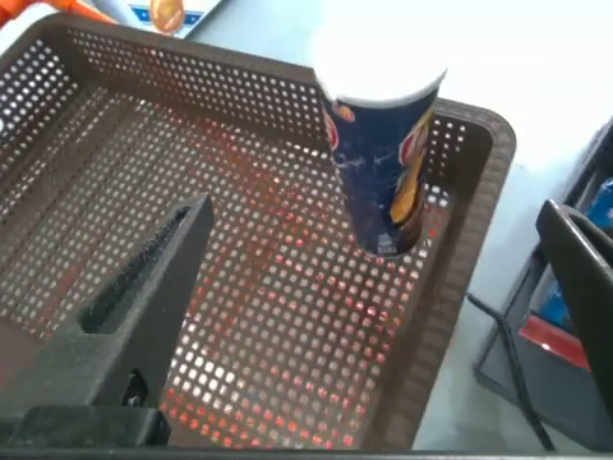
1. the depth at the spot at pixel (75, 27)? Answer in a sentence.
The distance between the camera and the spot at pixel (75, 27) comes out to 50.7 centimetres.
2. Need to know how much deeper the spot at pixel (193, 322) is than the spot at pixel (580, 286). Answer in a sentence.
The distance from the camera to the spot at pixel (193, 322) exceeds that to the spot at pixel (580, 286) by 29.8 centimetres.
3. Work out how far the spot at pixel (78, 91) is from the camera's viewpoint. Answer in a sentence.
The spot at pixel (78, 91) is at a depth of 57.1 centimetres.
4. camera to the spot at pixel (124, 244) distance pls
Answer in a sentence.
The scene depth at the spot at pixel (124, 244) is 45.3 centimetres.
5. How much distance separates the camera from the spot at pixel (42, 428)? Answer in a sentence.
The estimated depth of the spot at pixel (42, 428) from the camera is 6.5 centimetres.
